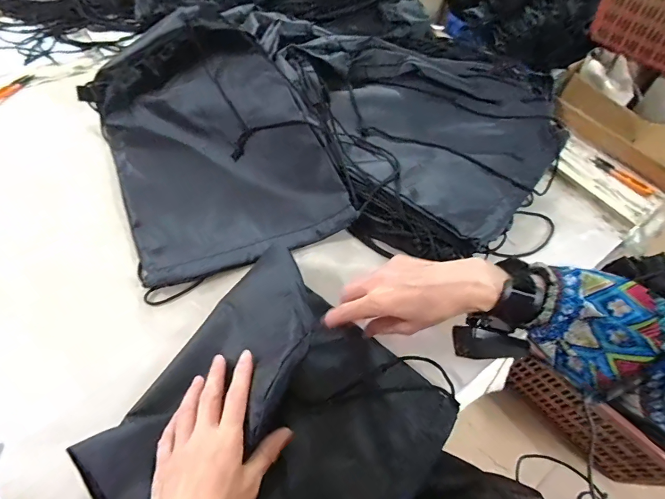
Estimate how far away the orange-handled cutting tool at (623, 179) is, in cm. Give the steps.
Opposite edges: (593, 157), (652, 195)
Real size across the line of sight ≈ 11.7 cm
Size in the image = √((652 - 593)² + (195 - 157)²) = 70 px
Focal length ≈ 380 px
Distance = focal length · real size / size in the image = 380 · 11.7 / 70 = 63.5 cm
